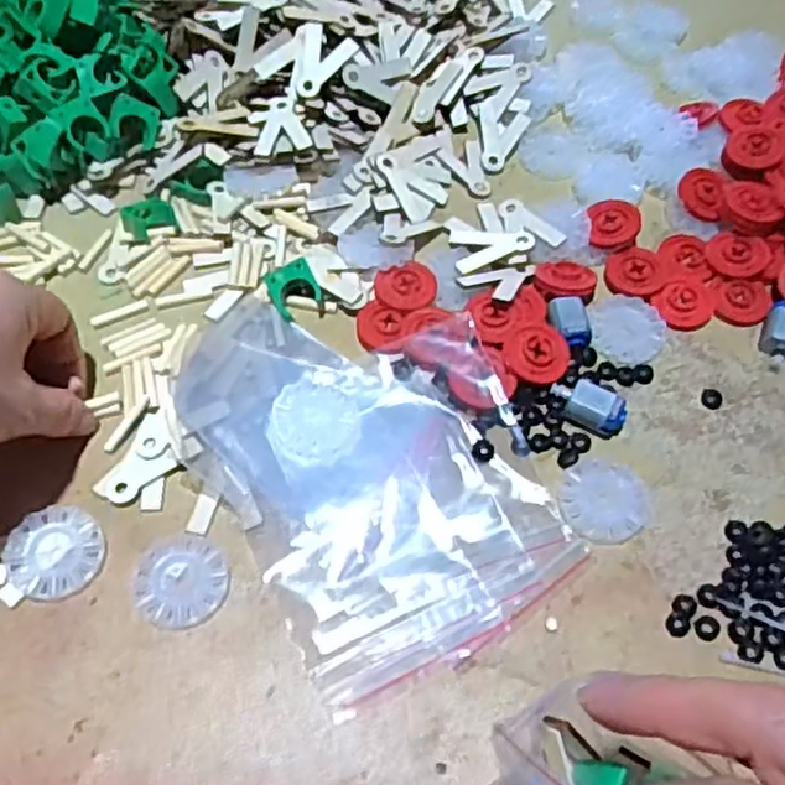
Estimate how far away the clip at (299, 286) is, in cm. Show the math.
Edge pixels: (294, 259), (320, 313)
Actual size ≈ 3.1 cm
Size in pixels = √((320 − 294)² + (313 − 259)²) = 60 px
Focal length ≈ 810 px
Depth = focal length × actual size ÷ size in pixels = 810 × 3.1 ÷ 60 = 41.9 cm
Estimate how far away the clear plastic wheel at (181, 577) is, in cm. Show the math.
Edge pixels: (132, 584), (230, 584)
Actual size ≈ 4.1 cm
Size in pixels = 230 − 132 = 98 px
Depth = focal length × actual size ÷ size in pixels = 810 × 4.1 ÷ 98 = 33.9 cm
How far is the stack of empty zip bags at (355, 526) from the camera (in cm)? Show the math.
Edge pixels: (230, 310), (478, 644)
Actual size ≈ 19.1 cm
Size in pixels = √((478 − 230)² + (644 − 310)²) = 416 px
Depth = focal length × actual size ÷ size in pixels = 810 × 19.1 ÷ 416 = 37.2 cm
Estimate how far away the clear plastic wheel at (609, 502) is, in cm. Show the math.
Edge pixels: (558, 501), (649, 501)
Actual size ≈ 4.1 cm
Size in pixels = 649 − 558 = 91 px
Depth = focal length × actual size ÷ size in pixels = 810 × 4.1 ÷ 91 = 36.5 cm
